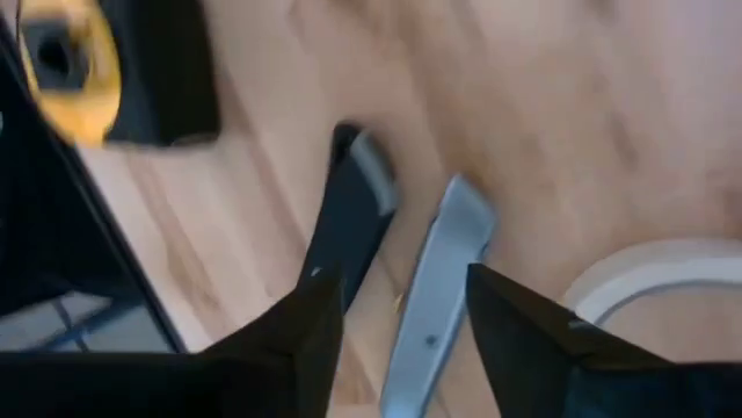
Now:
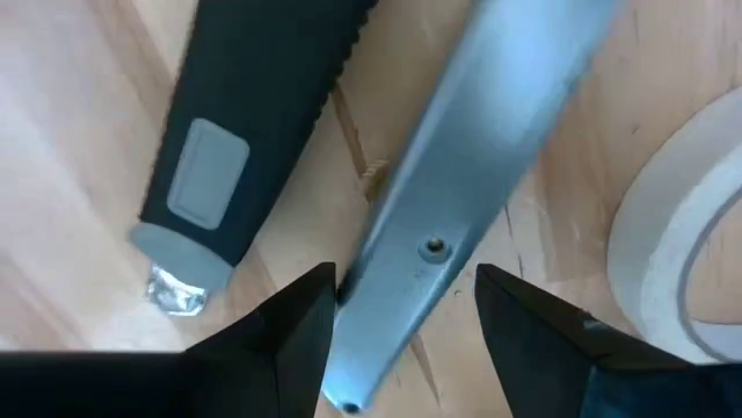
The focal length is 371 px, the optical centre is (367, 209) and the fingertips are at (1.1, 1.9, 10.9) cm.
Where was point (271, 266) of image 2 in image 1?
[353, 340]
